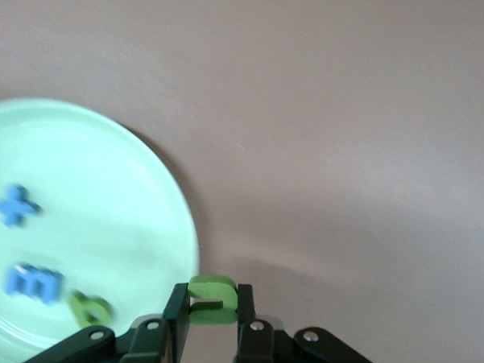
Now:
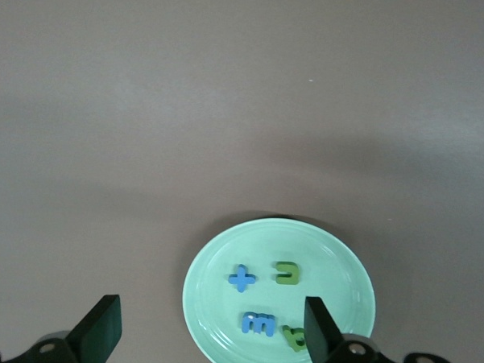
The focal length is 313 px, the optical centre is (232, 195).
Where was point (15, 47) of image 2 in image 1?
out of view
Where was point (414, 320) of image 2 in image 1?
[258, 304]
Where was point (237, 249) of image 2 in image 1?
[16, 159]
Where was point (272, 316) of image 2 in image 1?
[58, 274]
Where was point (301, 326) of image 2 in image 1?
[99, 295]
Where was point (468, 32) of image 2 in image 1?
out of view
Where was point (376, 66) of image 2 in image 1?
out of view
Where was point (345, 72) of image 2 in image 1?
out of view
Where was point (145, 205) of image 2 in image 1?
out of view
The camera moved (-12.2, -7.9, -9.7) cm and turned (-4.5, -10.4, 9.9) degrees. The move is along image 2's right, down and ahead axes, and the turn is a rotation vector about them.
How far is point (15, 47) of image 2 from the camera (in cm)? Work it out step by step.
Same point in image 1: out of view, so can't triangulate
Estimated depth ≈ 32.9 cm
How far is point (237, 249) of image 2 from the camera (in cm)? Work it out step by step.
Same point in image 1: (16, 159)
Lens distortion: small
Without the rotation = (16, 159) rotated by (4.5, 10.4, -9.9) degrees = (85, 169)
Disparity in x = 85 - 237 = -152 px
Pixels from centre = 85 - 232 = -147 px
Depth = (focal length * move right - pixels from centre * move ahead) / disparity = (313 * (-12.2) - (-147) * (-9.7)) / (-152) = (-3818.6 - 1425.9) / (-152) = -5244.5 / (-152) = 34.5 cm
